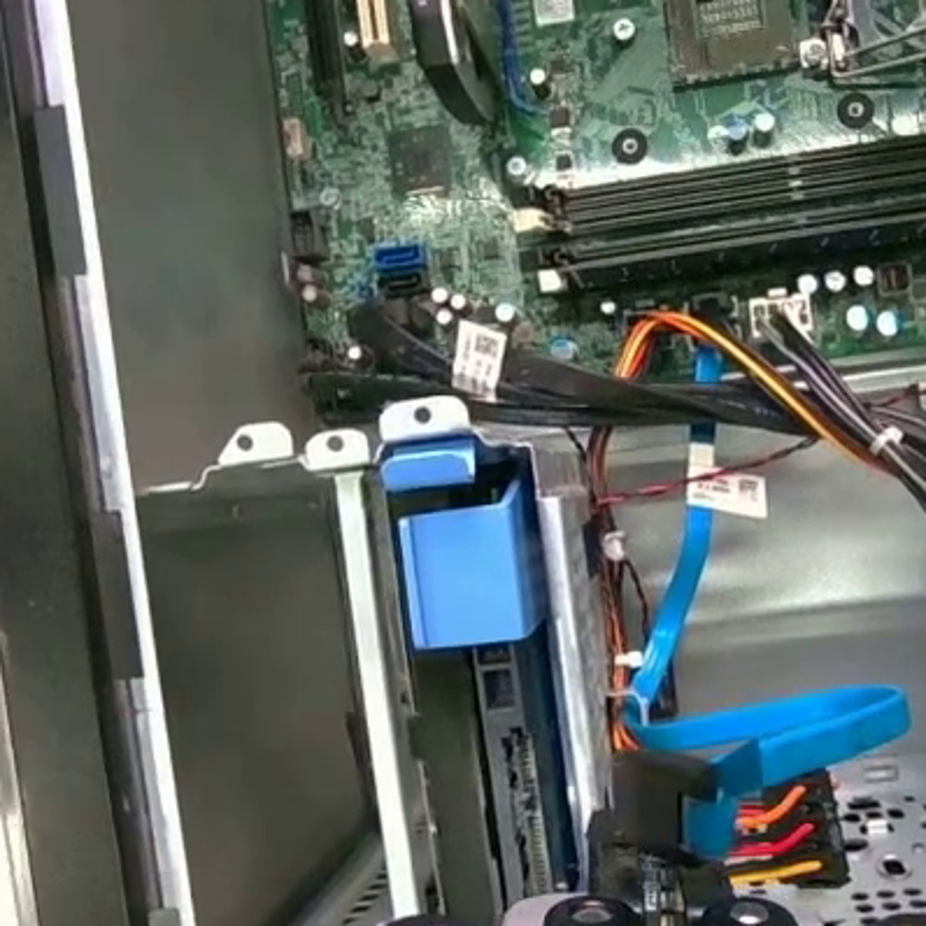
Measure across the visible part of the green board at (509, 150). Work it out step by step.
Actual size ~ 21.4 cm
Opposite edges: (286, 159), (919, 134)
Apparent size = sqrt((919 - 286)**2 + (159 - 134)**2) = 633 px
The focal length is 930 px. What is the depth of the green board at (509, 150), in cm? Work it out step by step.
Depth = focal length * actual size / apparent size = 930 * 21.4 / 633 = 31.4 cm
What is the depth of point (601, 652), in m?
0.24
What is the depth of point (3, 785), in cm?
17.2
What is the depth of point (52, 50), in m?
0.17
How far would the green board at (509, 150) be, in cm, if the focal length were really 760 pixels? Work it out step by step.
Depth = focal length * actual size / apparent size = 760 * 21.4 / 633 = 25.7 cm
